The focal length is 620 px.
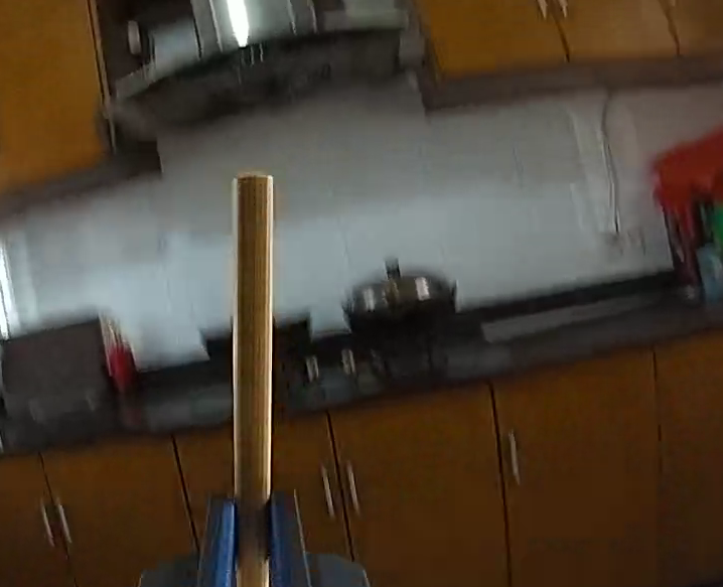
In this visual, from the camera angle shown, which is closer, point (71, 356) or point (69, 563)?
point (69, 563)

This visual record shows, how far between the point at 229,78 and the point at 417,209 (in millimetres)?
720

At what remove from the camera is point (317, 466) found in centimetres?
140.5

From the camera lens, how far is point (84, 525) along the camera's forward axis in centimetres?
141.6

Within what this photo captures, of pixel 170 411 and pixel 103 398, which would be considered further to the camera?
pixel 103 398

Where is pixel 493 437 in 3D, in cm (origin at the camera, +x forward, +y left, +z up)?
(139.1, -31.2, -32.4)

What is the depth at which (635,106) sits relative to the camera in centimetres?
194.4

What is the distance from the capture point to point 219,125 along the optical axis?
1988 mm

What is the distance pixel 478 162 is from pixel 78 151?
4.027ft

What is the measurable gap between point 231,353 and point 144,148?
76.1cm

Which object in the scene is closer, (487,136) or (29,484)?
(29,484)

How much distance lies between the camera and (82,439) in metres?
1.419

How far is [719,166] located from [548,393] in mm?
1002

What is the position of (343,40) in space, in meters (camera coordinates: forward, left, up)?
(1.523, 0.026, 0.655)

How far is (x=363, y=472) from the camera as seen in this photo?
1.399 metres

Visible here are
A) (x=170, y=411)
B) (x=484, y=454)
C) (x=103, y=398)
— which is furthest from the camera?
(x=103, y=398)

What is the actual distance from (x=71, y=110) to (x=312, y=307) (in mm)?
961

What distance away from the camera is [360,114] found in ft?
6.480

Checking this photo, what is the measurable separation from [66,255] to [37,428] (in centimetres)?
67.5

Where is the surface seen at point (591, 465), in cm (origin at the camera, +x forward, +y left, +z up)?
(138.5, -56.5, -39.4)

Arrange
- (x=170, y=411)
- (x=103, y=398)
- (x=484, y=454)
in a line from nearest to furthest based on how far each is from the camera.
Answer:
(x=484, y=454)
(x=170, y=411)
(x=103, y=398)

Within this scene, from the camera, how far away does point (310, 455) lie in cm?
140.3

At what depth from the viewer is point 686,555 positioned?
4.539ft
